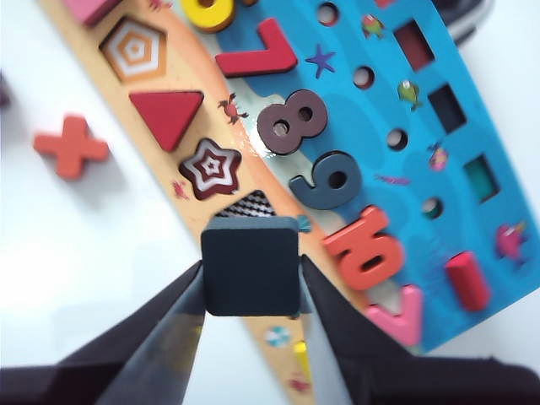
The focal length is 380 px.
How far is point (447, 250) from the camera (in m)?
0.222
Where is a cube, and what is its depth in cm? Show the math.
Position in the image: (251, 254)
Edge pixels: (249, 218), (251, 315)
Size in the image = √((251 − 249)² + (315 − 218)²) = 97 px
Actual size ≈ 2.9 cm
Distance from the camera = focal length × actual size / size in the image = 380 × 2.9 / 97 = 11.4 cm
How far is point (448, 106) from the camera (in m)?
0.212
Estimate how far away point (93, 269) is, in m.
0.219
